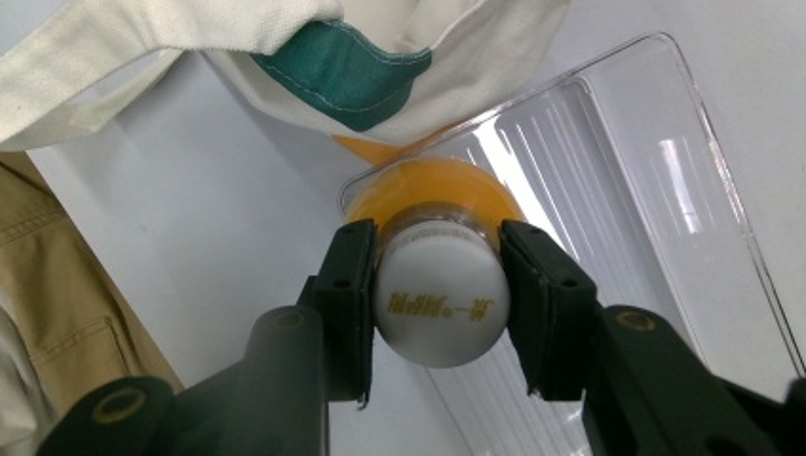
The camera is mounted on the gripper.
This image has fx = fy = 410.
Question: What width must the gripper clear to close on the white cap? Report lengths in cm.
Answer: 2.8

Question: Which of the bottle and the white cap is the camera farther from?
Answer: bottle

Question: Quick one: depth of the bag? Report lengths in cm.
Answer: 12.7

